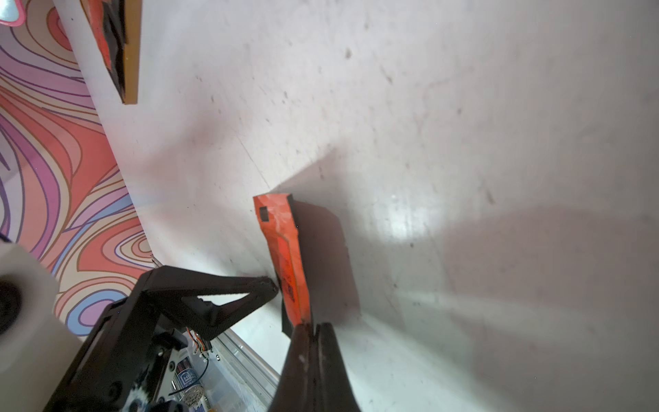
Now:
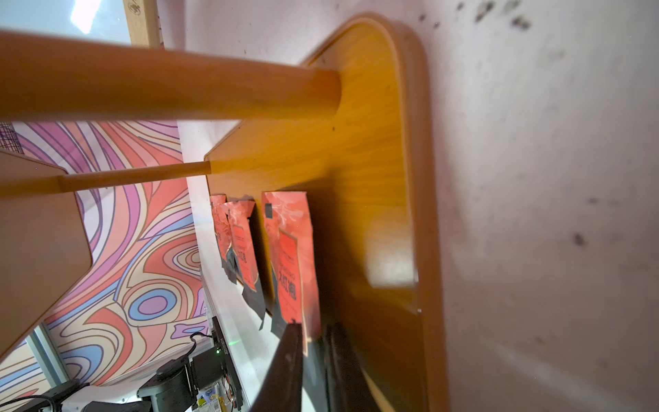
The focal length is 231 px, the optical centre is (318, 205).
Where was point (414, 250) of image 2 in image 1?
moved
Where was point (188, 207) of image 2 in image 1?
[122, 187]
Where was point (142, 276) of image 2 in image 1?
[78, 276]
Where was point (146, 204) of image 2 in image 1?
[67, 186]
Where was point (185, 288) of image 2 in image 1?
hidden
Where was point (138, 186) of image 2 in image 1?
[52, 166]
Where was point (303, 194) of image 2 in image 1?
moved
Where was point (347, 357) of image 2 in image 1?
on the gripper
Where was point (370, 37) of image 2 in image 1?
out of view
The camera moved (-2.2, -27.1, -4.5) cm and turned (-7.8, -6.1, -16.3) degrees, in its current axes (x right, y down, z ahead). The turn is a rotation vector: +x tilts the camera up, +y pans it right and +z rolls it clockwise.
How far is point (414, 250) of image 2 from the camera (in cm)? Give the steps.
In image 1: it moved, so can't triangulate
Depth: about 6.5 cm
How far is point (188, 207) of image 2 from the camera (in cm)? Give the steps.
In image 1: (122, 187)
Lens distortion: small
With the camera's turn undone = (122, 187) rotated by (7.8, 6.1, 16.3) degrees = (171, 109)
Disparity in y = 109 - 207 = -98 px
Pixels from centre = 109 - 205 = -96 px
Depth = (focal length * move down - pixels from centre * move ahead) / disparity = (231 * (-27.1) - (-96) * (-4.5)) / (-98) = (-6260.1 - 432) / (-98) = -6692.1 / (-98) = 68.3 cm
